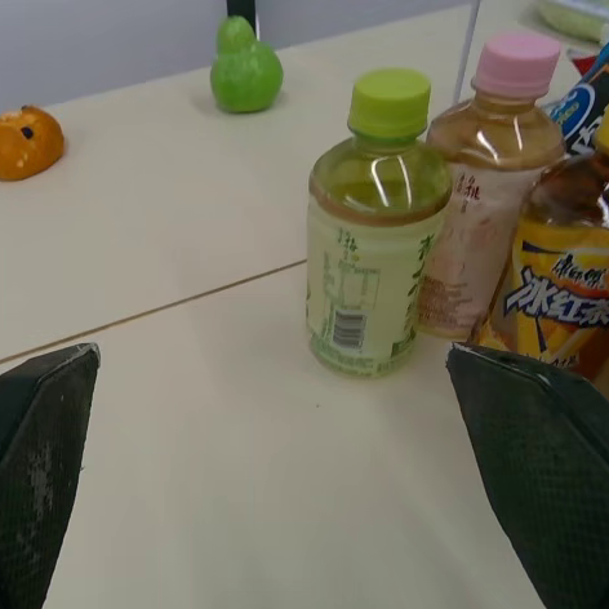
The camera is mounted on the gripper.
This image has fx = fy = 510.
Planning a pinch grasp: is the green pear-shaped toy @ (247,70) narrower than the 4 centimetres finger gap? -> No
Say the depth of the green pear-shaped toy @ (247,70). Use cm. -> 49.3 centimetres
